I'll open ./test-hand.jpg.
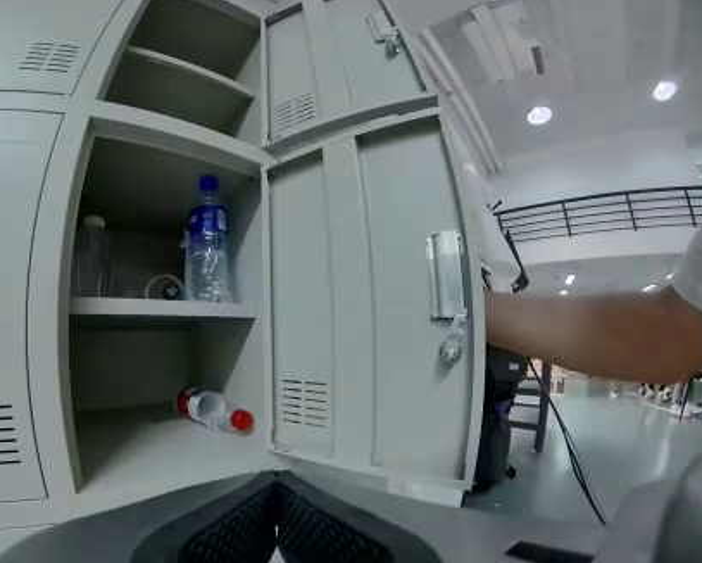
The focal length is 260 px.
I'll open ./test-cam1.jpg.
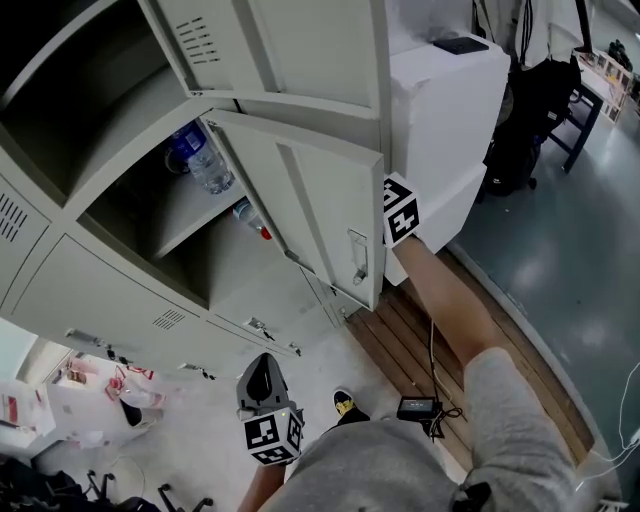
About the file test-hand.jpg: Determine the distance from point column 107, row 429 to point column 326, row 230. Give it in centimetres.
approximately 48.6cm
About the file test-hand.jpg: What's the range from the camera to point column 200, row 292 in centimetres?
approximately 35.9cm
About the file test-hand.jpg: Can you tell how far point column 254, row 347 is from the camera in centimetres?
approximately 37.8cm
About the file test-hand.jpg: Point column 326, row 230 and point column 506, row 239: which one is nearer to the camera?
point column 326, row 230
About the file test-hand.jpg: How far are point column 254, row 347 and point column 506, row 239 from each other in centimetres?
approximately 134.1cm
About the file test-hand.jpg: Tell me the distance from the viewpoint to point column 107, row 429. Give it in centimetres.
approximately 26.3cm
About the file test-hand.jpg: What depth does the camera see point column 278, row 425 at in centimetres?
approximately 31.2cm
